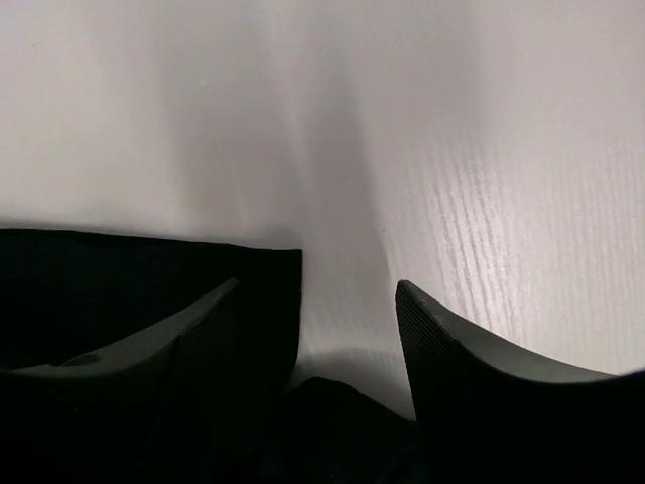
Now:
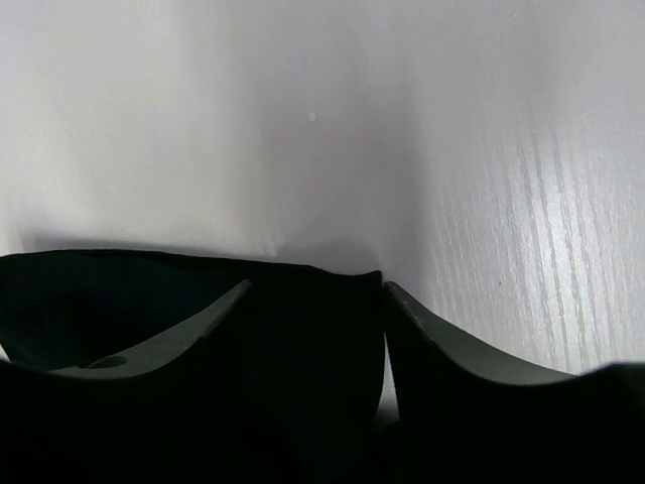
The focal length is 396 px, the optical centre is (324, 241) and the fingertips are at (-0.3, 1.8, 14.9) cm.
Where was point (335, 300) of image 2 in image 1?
[254, 273]
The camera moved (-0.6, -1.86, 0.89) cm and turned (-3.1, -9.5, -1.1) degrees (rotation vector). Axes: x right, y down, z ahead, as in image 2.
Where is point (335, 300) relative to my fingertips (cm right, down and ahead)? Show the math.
In image 1: (254, 273)
Lens distortion: small
Without the rotation = (254, 273) rotated by (3.1, 9.5, 1.1) degrees = (320, 250)
Shift in y = 250 - 300 = -50 px
Pixels from centre = 250 - 241 = 9 px
Depth = (focal length * move down - pixels from centre * move ahead) / shift = (396 * (-1.86) - 9 * 0.89) / (-50) = (-736.56 - 8.01) / (-50) = -744.57 / (-50) = 14.9 cm
Right of the camera = (x - centre x) * depth / focal length = (335 - 324) * 14.9 / 396 = 0.4 cm
Down from the camera = (y - centre y) * depth / focal length = (300 - 241) * 14.9 / 396 = 2.2 cm
From the fingertips = (right, down, depth) - fingertips = (0.4, 2.2, 14.9) - (-0.3, 1.8, 14.9) = (0.7, 0.4, 0.0) cm
Would the fingertips close on that exact spot? yes
